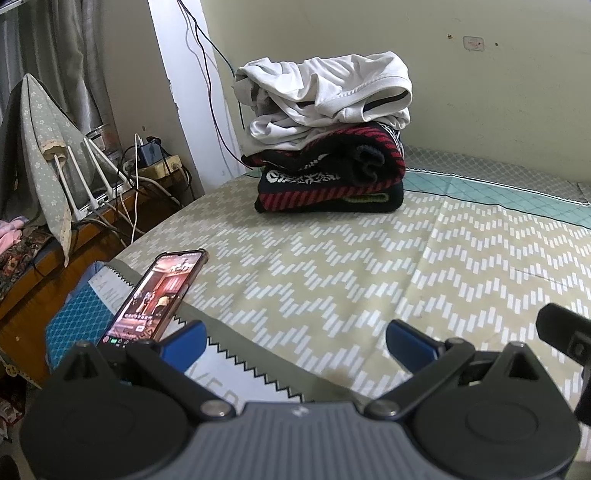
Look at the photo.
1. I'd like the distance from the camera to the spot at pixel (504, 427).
Around 4.0 cm.
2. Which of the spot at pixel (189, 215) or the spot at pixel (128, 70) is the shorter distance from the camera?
The spot at pixel (189, 215).
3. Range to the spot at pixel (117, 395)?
Around 5.3 cm.
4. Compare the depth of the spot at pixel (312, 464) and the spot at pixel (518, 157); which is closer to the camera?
The spot at pixel (312, 464).
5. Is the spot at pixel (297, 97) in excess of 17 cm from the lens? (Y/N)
Y.
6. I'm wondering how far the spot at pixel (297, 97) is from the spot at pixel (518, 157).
Around 38.0 cm.
